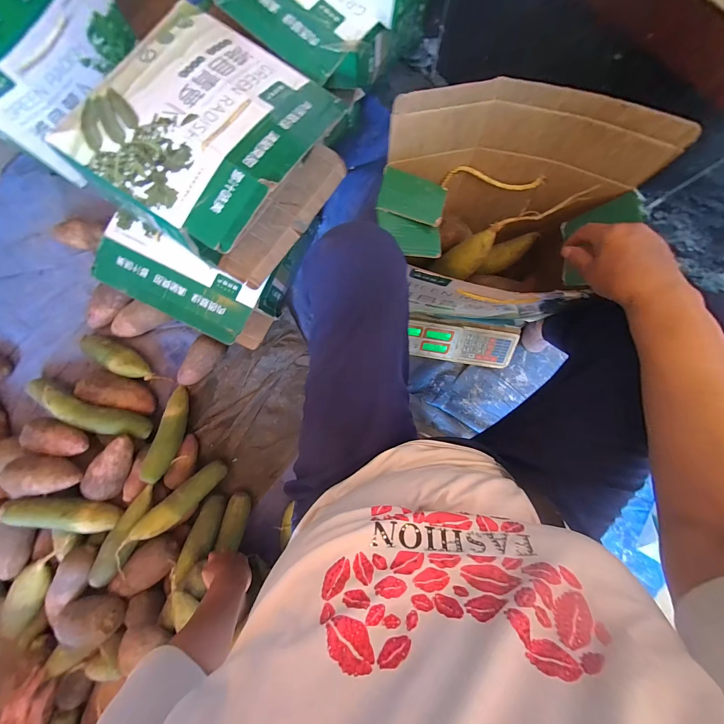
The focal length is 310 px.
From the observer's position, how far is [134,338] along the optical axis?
750mm

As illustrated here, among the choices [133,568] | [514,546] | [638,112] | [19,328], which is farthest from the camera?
[19,328]

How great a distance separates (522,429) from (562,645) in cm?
29.7

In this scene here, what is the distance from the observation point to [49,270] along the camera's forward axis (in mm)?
751

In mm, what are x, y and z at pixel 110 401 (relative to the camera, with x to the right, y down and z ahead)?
(-553, 88, 675)

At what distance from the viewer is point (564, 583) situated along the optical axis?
0.659 feet

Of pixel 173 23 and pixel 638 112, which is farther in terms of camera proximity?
pixel 173 23

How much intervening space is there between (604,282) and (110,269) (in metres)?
0.828

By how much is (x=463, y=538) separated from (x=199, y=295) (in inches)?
25.11

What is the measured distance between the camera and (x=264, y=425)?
74.8 centimetres

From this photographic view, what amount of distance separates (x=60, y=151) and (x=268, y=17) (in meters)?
0.401

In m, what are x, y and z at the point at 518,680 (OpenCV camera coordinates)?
(0.080, 0.163, 0.157)

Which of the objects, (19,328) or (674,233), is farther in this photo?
(19,328)

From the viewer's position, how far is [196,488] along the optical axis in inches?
26.39

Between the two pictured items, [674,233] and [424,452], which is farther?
[674,233]

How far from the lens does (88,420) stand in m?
0.640

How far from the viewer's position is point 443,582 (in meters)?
0.211

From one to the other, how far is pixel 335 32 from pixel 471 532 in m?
0.751

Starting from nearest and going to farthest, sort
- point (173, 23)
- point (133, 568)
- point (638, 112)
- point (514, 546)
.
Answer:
point (514, 546) < point (638, 112) < point (173, 23) < point (133, 568)

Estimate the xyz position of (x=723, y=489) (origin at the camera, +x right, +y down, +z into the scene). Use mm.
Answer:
(276, 97, 234)

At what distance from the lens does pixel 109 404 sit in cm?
67.3

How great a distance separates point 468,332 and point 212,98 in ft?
2.063

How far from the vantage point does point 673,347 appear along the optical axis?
271 millimetres
